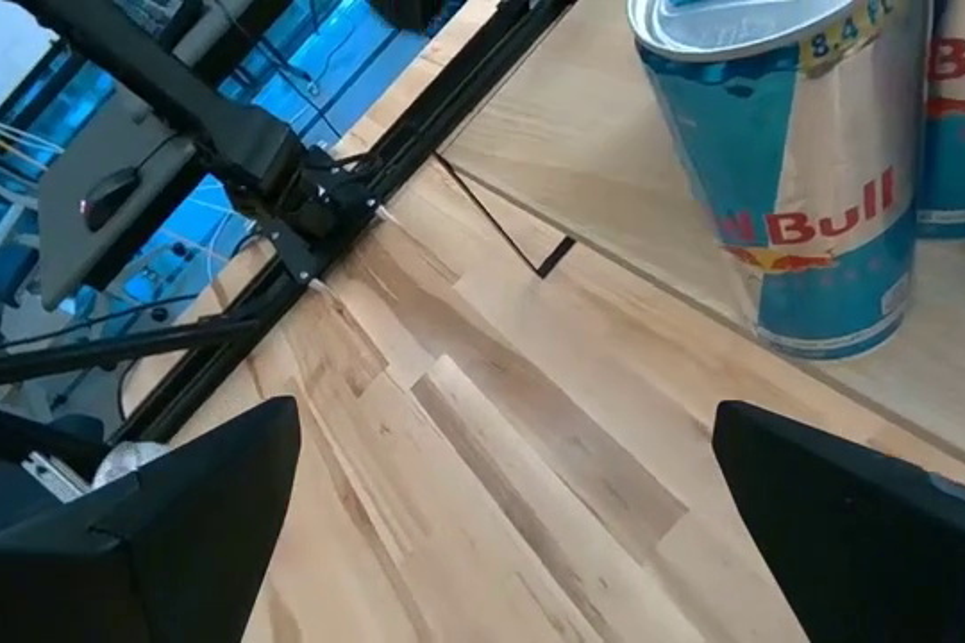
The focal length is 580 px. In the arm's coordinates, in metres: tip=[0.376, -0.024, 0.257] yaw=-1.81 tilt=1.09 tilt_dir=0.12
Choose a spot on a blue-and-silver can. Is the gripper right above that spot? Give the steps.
Blue-and-silver can: pixel (796, 179)
Going straight down, the gripper lands at: (784, 616)
Offset right in the picture: about 0.059 m
Offset up in the picture: about 0.049 m
Picture right, in the arm's axes = (cos(yaw), sin(yaw)) = (cos(-1.81), sin(-1.81)) = (-0.237, -0.972)
Picture up, in the arm's axes = (-sin(yaw), cos(yaw)) = (0.972, -0.237)
Move = offset right * picture right + offset up * picture up = 0.059 * (-0.237, -0.972) + 0.049 * (0.972, -0.237) = (0.034, -0.069) m
Goal = tip + move = (0.376, -0.024) + (0.034, -0.069) = (0.410, -0.093) m
Length of the move = sqrt(0.034^2 + (-0.069)^2) = 0.077 m
Lined up (within 0.02 m)? 0.077 >= 0.02, so no
